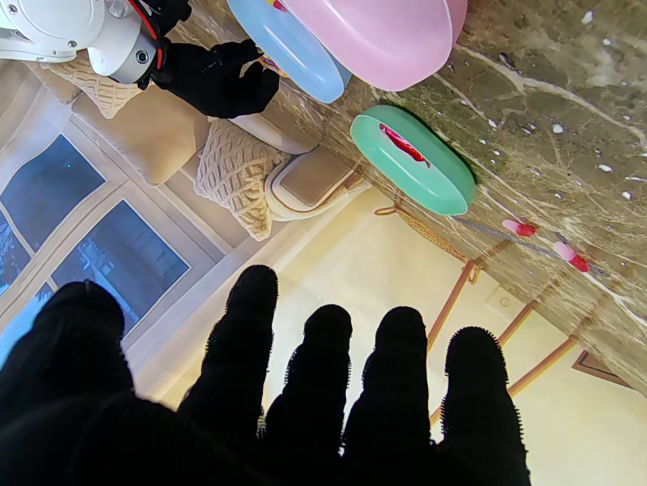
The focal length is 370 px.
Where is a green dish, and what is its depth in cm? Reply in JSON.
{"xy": [400, 146], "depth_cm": 32.2}
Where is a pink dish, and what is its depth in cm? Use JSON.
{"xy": [389, 38], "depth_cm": 21.7}
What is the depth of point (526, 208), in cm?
28.8
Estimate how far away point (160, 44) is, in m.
0.374
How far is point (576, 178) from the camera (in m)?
0.209
